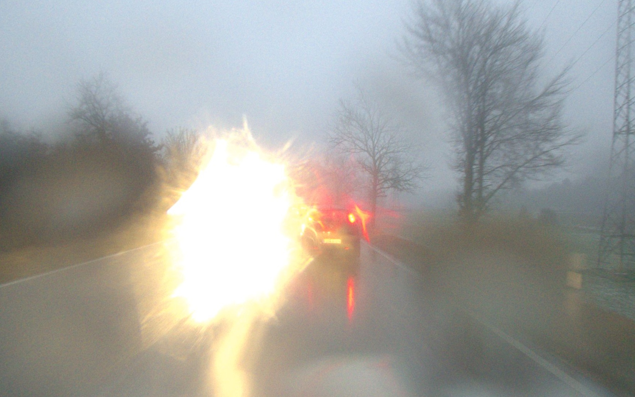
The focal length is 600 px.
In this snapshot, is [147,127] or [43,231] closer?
[43,231]

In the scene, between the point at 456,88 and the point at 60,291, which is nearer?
the point at 60,291

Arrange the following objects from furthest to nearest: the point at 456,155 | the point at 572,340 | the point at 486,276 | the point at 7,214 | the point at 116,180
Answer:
the point at 116,180 → the point at 456,155 → the point at 7,214 → the point at 486,276 → the point at 572,340

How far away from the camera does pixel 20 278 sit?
11.6m

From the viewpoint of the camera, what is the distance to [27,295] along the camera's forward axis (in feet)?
32.0

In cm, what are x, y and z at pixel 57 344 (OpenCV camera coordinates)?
(-278, 149, 641)

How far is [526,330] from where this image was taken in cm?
740

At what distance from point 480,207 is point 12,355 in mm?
21358

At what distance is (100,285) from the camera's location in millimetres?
10747

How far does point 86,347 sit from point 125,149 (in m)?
35.1

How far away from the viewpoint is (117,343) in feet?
21.2

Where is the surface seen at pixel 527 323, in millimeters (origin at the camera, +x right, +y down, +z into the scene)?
(2754, 1561, 7812)

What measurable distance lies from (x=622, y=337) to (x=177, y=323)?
5.20 m

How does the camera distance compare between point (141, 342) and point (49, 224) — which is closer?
point (141, 342)

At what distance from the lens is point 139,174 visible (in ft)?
122

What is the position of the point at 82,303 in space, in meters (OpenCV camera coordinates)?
(-3.45, 1.47, 8.79)

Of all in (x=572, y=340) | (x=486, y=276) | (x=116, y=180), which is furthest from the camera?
(x=116, y=180)

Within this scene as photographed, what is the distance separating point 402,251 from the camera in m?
18.5

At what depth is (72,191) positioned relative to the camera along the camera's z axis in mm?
25945

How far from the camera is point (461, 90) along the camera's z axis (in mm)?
21631

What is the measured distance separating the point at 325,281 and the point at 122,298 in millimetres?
7300

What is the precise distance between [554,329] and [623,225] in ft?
5.05

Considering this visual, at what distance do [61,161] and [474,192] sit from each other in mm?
16624
